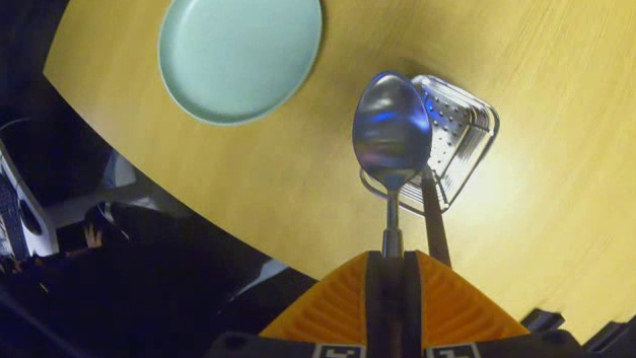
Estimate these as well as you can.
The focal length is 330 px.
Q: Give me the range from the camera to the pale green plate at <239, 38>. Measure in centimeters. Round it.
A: Close to 33 cm.
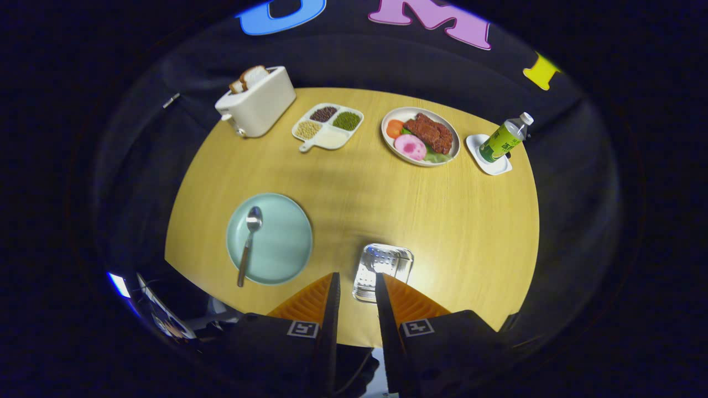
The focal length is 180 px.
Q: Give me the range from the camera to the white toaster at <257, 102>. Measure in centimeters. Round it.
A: Close to 33 cm.
